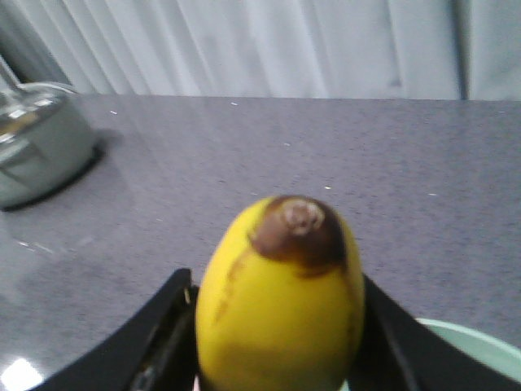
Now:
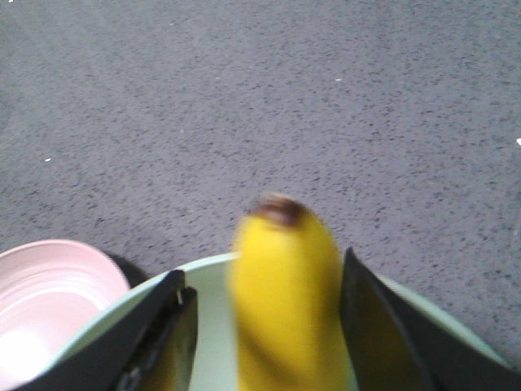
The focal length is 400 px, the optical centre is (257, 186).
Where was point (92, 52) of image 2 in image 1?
[221, 162]
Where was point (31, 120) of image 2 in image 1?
[178, 213]
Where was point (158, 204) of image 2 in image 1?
hidden
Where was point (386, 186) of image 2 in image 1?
[487, 279]
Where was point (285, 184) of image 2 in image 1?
[398, 274]
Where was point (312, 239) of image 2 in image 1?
moved
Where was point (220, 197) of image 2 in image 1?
hidden
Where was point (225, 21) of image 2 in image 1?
[329, 141]
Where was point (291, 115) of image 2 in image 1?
[396, 218]
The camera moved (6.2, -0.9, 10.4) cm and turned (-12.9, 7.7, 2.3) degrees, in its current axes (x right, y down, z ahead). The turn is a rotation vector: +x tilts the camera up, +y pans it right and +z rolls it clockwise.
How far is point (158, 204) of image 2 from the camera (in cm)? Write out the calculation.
Same point in image 1: hidden, so can't triangulate
Depth by eye ~ 33.4 cm
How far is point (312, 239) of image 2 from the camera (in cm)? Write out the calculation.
Same point in image 1: it moved, so can't triangulate
Depth by eye ~ 11.5 cm
